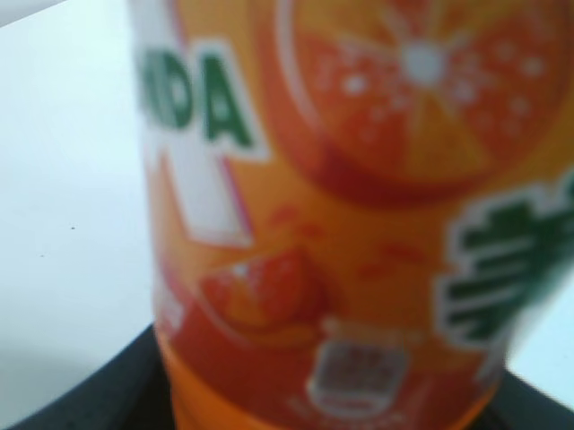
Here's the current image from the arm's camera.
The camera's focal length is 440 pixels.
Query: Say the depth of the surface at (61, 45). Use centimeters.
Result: 42.8 cm
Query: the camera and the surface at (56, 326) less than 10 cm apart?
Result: No
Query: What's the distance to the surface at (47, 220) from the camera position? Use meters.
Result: 0.240 m
